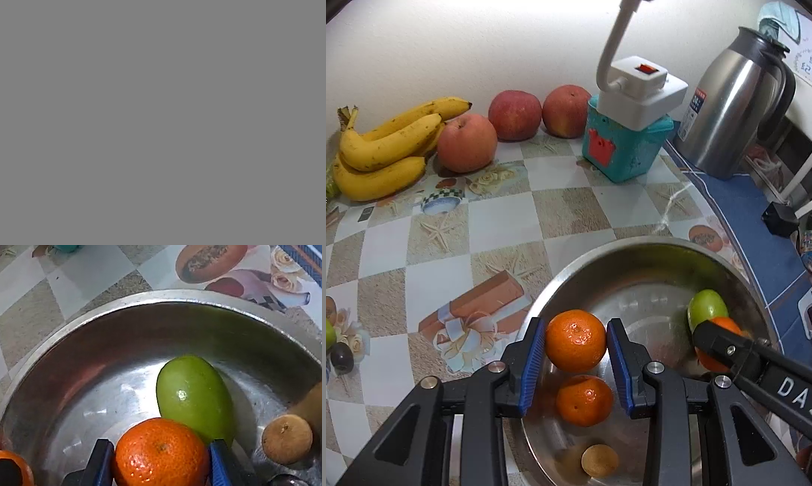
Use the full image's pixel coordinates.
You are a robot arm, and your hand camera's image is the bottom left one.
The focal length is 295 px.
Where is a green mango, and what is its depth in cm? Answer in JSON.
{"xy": [193, 400], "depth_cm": 13.6}
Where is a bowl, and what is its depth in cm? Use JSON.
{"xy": [287, 370], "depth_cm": 13.7}
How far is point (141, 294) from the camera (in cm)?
16.1
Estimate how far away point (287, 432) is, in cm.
12.6
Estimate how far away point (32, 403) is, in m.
0.181
